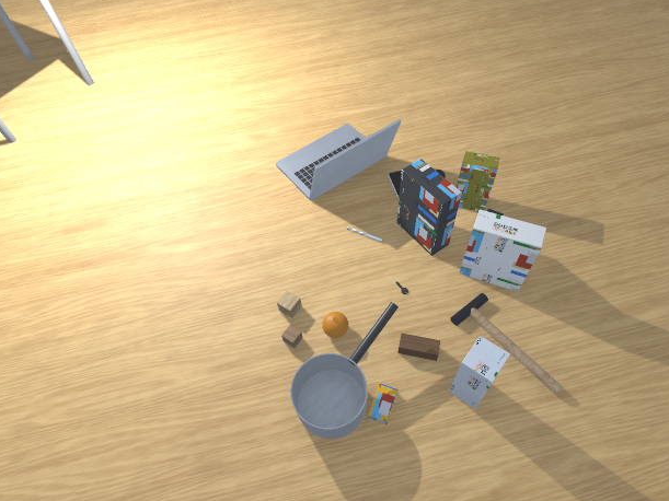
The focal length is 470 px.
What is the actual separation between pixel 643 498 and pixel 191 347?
1063 millimetres

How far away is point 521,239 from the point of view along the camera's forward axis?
1.087 m

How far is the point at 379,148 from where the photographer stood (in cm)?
144.7

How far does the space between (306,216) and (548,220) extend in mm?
711

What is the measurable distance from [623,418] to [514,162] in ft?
2.655

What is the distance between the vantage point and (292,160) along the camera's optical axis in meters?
1.552

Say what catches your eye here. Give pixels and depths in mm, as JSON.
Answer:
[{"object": "box", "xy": [476, 179], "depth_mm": 1301}, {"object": "pot", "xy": [334, 388], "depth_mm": 1108}]

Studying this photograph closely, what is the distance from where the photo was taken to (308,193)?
1464 millimetres

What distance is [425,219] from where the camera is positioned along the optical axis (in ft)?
4.067

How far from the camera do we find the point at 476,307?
3.914 feet

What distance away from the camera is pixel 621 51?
1804 millimetres

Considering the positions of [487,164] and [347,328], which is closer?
[347,328]

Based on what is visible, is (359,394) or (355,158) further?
(355,158)

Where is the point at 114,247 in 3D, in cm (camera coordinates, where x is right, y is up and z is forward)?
(-66.4, 0.8, 139.8)

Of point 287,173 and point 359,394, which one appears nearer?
point 359,394

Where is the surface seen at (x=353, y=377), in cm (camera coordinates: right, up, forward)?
(4.5, -30.9, 112.1)

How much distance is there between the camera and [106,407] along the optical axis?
3.662 feet

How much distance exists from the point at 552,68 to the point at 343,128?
2.754 ft
